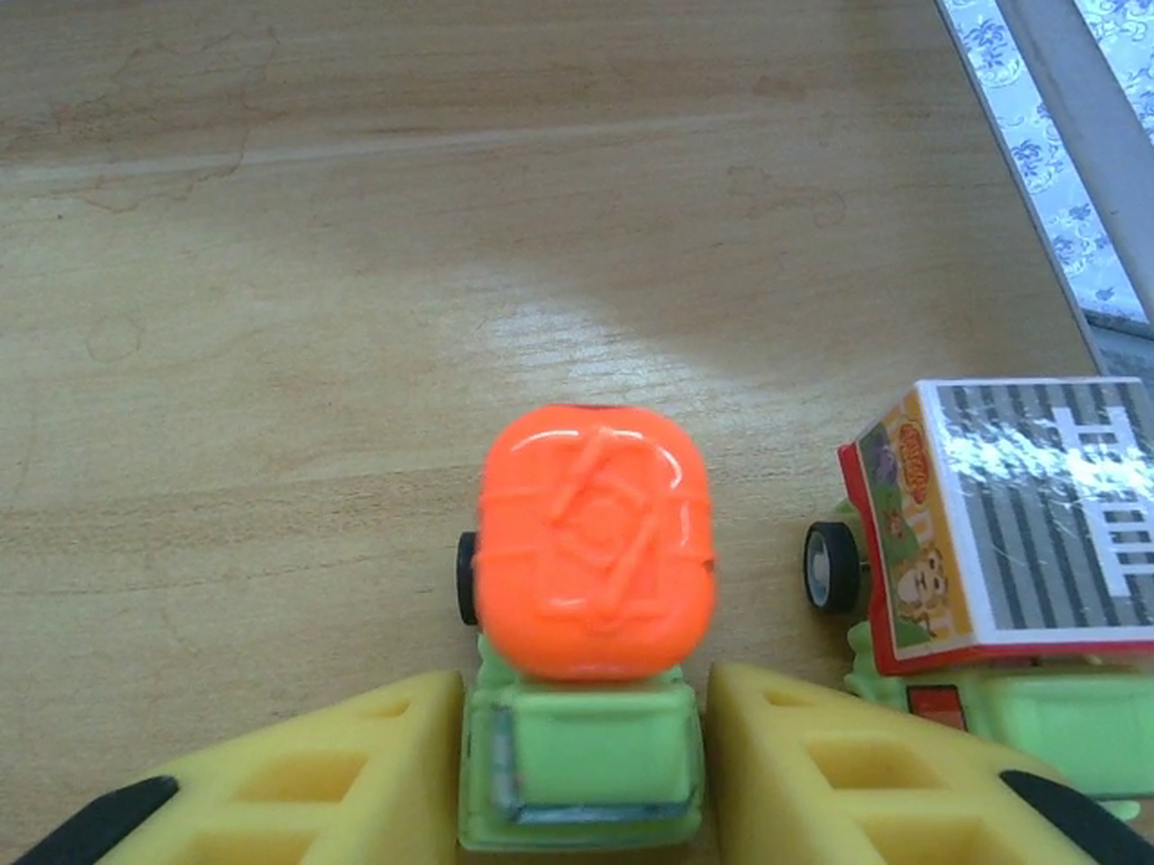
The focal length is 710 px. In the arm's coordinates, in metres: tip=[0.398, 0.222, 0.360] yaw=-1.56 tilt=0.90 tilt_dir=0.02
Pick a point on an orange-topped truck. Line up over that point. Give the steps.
Orange-topped truck: pixel (592, 561)
Spot straight below the gripper: (587, 699)
Error right in the image ≈ 0.001 m
Error up in the image ≈ 0.010 m
Image right, in the arm's axes = (cos(yaw), sin(yaw)) = (cos(-1.56), sin(-1.56)) = (0.011, -1.000)
Image up, in the arm's axes = (-sin(yaw), cos(yaw)) = (1.000, 0.011)
Move = error right * image right + error up * image up = 0.001 * (0.011, -1.000) + 0.010 * (1.000, 0.011) = (0.010, -0.001) m
New position = tip + move = (0.398, 0.222) + (0.010, -0.001) = (0.408, 0.221) m
Length of the move = sqrt(0.010^2 + (-0.001)^2) = 0.010 m
Lined up before moving (within 0.02 m)? 0.010 < 0.02, so yes
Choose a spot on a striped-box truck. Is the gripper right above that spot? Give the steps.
Striped-box truck: pixel (1017, 523)
Spot straight below the gripper: (587, 699)
Error right in the image ≈ 0.044 m
Error up in the image ≈ 0.013 m
Image right, in the arm's axes = (cos(yaw), sin(yaw)) = (cos(-1.56), sin(-1.56)) = (0.011, -1.000)
Image up, in the arm's axes = (-sin(yaw), cos(yaw)) = (1.000, 0.011)
Move = error right * image right + error up * image up = 0.044 * (0.011, -1.000) + 0.013 * (1.000, 0.011) = (0.013, -0.044) m
New position = tip + move = (0.398, 0.222) + (0.013, -0.044) = (0.411, 0.178) m
Length of the move = sqrt(0.013^2 + (-0.044)^2) = 0.046 m
Lined up (within 0.02 m)? 0.046 >= 0.02, so no
